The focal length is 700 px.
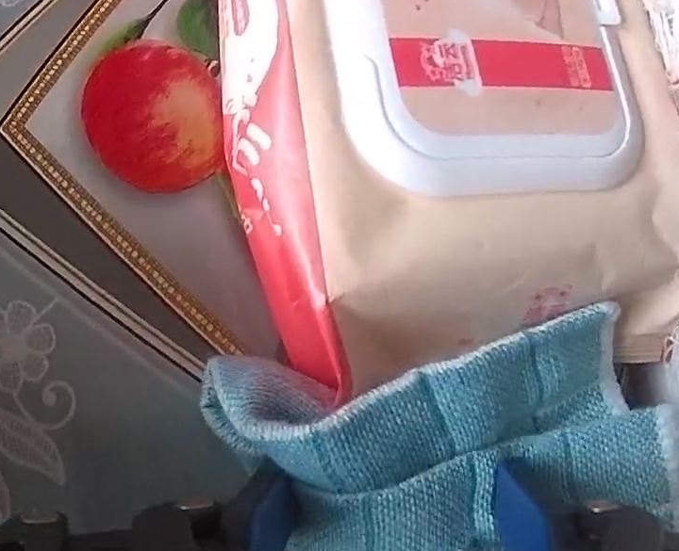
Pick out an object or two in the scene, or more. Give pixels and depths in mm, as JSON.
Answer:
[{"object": "teal woven cloth", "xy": [416, 469], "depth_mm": 130}]

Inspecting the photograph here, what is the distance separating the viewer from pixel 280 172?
0.461ft

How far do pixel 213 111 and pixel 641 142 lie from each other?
0.363 ft

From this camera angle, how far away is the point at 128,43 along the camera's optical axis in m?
0.183

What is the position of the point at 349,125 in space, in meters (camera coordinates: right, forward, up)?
(0.002, 0.140, 0.030)

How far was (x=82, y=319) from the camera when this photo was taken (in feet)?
0.534

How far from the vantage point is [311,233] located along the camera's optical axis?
13.7 centimetres

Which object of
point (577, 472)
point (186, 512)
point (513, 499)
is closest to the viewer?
point (186, 512)

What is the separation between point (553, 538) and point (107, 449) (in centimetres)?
10.7

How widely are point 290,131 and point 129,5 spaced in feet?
0.276

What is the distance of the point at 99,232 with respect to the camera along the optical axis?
6.66 inches

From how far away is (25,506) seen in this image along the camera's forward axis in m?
0.148

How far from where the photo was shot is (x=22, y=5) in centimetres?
17.7

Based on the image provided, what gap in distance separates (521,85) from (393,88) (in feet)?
0.102

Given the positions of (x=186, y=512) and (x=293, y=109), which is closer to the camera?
(x=186, y=512)

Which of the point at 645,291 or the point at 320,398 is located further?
the point at 645,291

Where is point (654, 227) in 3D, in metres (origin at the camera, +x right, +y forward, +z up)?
(0.076, 0.159, 0.012)

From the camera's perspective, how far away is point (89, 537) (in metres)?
0.087
